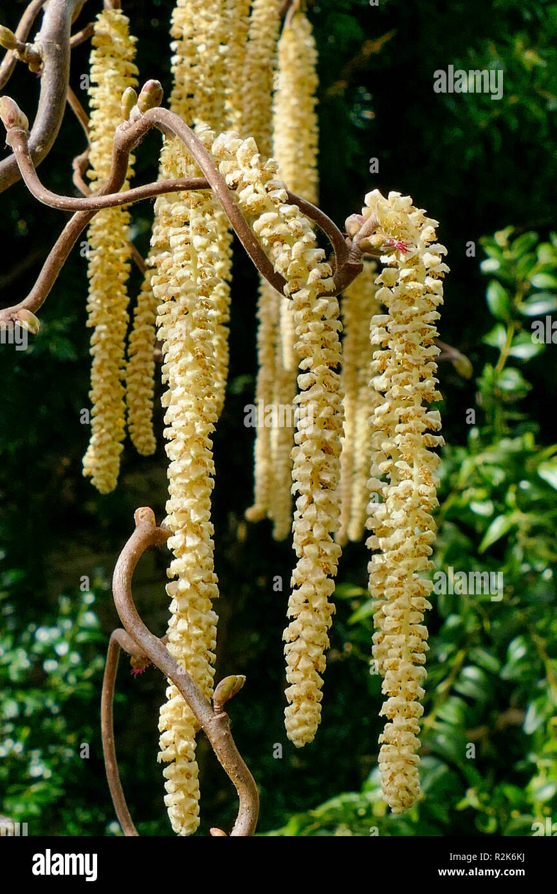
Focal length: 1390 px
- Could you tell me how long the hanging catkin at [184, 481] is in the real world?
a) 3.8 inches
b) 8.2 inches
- a) 3.8 inches
